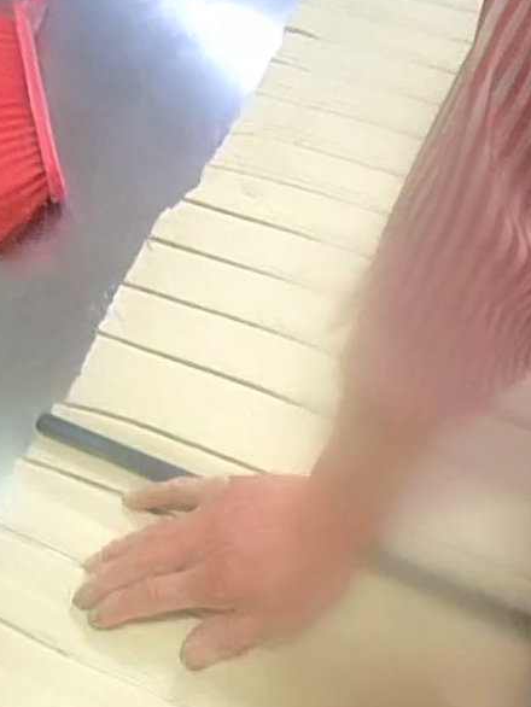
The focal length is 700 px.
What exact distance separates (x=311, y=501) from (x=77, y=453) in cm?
16.8

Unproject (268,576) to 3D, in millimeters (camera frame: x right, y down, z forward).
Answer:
(2, 121, 386)

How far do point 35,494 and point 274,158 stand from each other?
32.5cm

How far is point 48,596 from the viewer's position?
0.424 m

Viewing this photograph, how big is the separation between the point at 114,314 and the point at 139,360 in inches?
1.61

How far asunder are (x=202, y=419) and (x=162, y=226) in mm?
166

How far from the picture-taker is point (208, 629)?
1.290 ft

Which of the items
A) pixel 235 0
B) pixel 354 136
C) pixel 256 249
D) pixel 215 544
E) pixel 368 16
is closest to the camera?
pixel 215 544

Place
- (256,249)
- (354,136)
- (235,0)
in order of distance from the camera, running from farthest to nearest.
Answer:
(235,0)
(354,136)
(256,249)

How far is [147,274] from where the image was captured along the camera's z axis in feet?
1.746

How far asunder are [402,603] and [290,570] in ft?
0.237

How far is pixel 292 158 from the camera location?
58.5 centimetres

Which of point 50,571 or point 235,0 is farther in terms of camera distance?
point 235,0

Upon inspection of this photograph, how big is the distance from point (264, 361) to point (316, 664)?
0.649ft

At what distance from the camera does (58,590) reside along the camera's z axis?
0.425 metres

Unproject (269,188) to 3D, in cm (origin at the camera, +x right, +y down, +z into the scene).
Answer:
(0.4, -13.6, 57.0)

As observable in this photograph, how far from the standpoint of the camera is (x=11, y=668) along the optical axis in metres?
0.405

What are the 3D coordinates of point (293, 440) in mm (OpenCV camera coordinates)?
(19, 59, 472)

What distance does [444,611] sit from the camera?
402 mm

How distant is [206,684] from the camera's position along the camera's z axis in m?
0.398

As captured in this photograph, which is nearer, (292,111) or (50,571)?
(50,571)

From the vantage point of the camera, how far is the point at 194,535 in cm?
40.3

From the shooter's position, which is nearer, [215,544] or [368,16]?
[215,544]
